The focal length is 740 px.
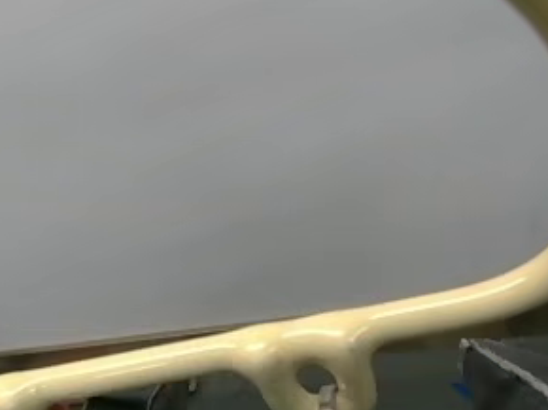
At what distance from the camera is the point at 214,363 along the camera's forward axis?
90 mm

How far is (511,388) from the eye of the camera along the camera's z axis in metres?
0.086

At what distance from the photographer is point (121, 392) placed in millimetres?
89

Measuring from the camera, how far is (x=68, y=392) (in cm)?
9.0

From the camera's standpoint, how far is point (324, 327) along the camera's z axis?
9.0 centimetres

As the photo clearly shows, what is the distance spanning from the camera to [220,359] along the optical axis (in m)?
0.090

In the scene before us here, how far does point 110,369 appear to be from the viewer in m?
0.091

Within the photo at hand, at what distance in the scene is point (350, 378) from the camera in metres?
0.090

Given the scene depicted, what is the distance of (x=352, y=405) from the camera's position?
9.3 centimetres

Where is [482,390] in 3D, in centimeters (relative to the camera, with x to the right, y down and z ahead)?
(2.7, 2.4, 9.5)
